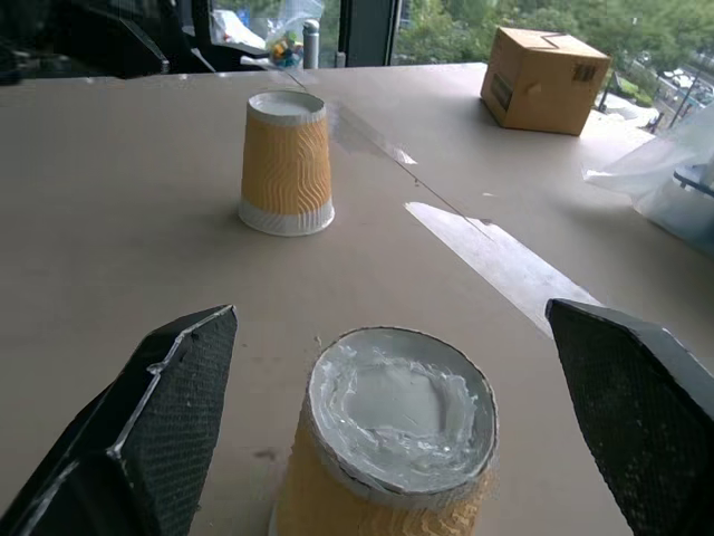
How far does the camera sit from the surface at column 395, row 154?
A: 42.6 centimeters
B: 24.3 centimeters
A
How far away from the viewer does the surface at column 380, row 373 sit?
A: 11.1 centimeters
B: 6.5 centimeters
A
Need depth of the surface at column 329, row 482 from the camera.
A: 5.9 centimeters
B: 3.5 centimeters
C: 9.9 centimeters
D: 2.0 centimeters
C
Find which of the surface at column 304, row 241 and the surface at column 248, row 477 lies farther from the camera.
A: the surface at column 248, row 477
B: the surface at column 304, row 241
B
what depth is the surface at column 397, row 448 at
A: 44.7 centimeters
B: 9.4 centimeters
C: 20.5 centimeters
D: 97.3 centimeters
B
Depth to the surface at column 656, row 209, please.
A: 36.5 centimeters
B: 77.2 centimeters
A
Work out how far the surface at column 656, row 209 is from the surface at column 397, row 448.
A: 37.7 centimeters
B: 19.1 centimeters
C: 53.1 centimeters
D: 26.8 centimeters
A
